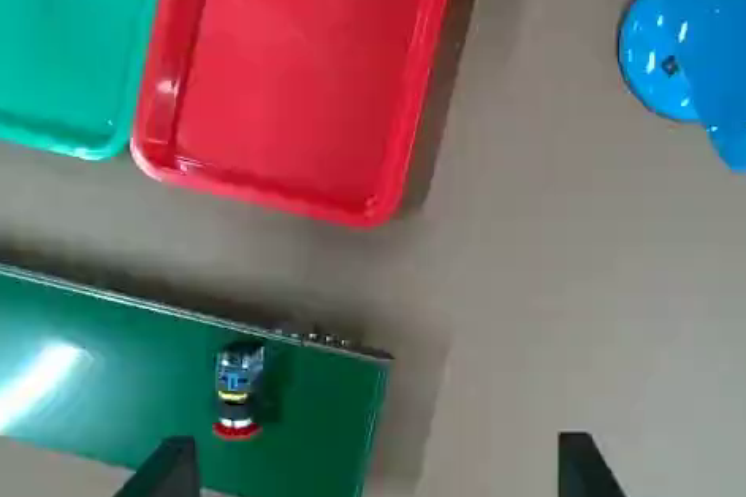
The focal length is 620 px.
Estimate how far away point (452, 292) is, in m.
0.60
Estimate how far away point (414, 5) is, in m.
0.58
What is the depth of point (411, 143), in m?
0.56
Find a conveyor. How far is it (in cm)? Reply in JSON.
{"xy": [148, 385], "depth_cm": 55.3}
